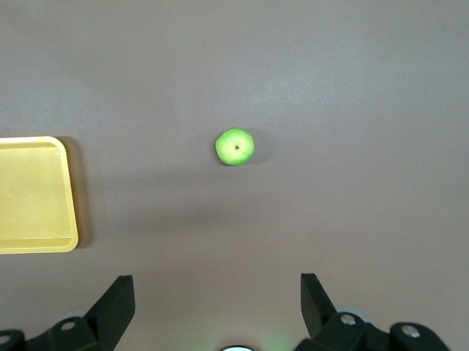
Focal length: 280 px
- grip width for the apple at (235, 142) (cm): 8
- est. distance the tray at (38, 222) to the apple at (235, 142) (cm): 51
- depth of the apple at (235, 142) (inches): 22
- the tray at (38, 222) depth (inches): 26
